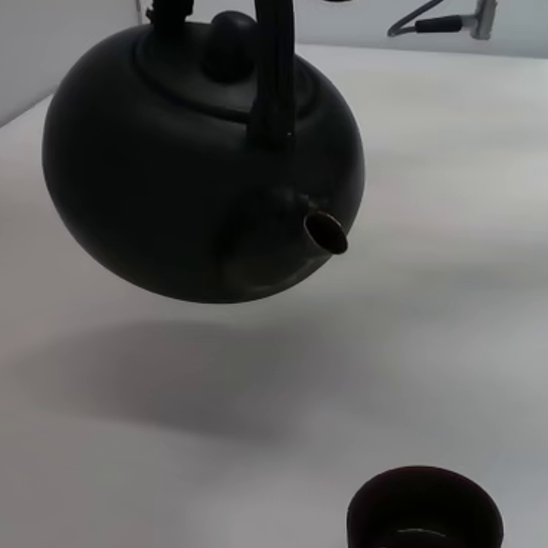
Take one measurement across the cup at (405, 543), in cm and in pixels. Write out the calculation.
Actual size ≈ 5.0 cm
Edge pixels: (347, 543), (501, 543)
Size in the image = 501 − 347 = 154 px
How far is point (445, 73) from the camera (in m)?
0.79
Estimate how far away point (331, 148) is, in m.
0.34
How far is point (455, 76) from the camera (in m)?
0.79
